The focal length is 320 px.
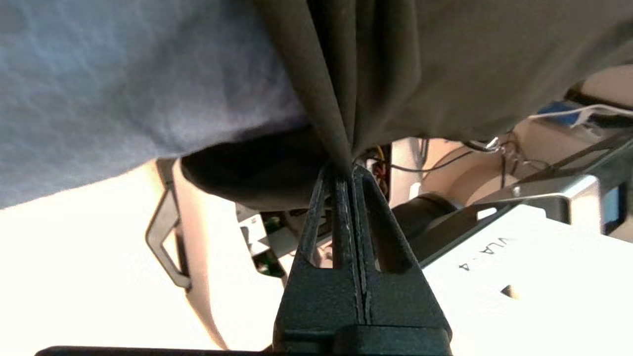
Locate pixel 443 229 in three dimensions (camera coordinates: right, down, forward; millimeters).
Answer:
(132, 49, 333)

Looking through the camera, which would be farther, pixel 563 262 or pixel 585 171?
pixel 585 171

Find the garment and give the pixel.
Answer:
(420, 65)

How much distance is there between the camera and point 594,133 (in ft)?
3.545

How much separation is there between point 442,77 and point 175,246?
510 millimetres

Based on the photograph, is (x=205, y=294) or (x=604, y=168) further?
(x=205, y=294)

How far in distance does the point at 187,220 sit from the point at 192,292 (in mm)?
169

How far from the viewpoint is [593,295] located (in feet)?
0.743

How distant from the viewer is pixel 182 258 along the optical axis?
1.819 feet

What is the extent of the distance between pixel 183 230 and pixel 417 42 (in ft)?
1.538

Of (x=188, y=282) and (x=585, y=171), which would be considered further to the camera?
(x=188, y=282)

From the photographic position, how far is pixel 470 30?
13.3 cm

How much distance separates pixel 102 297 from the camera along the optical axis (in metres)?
0.491

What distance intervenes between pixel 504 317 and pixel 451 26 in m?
0.205

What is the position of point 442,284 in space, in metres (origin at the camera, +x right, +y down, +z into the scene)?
(0.106, 0.086, 0.269)

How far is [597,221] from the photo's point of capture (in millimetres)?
359

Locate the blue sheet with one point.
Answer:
(124,74)

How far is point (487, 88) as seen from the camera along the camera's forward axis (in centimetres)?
16.0

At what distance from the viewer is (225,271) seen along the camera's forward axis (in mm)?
558
